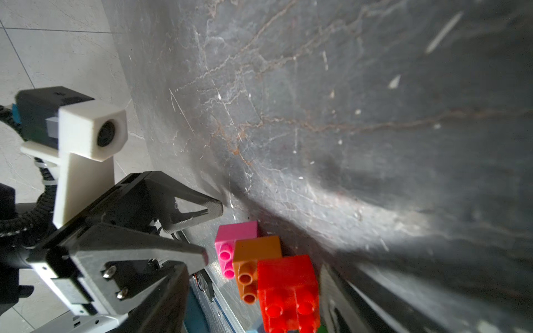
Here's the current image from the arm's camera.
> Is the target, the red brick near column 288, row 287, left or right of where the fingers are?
right
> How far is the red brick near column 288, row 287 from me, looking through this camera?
10cm
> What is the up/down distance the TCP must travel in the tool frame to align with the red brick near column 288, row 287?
down: 1cm
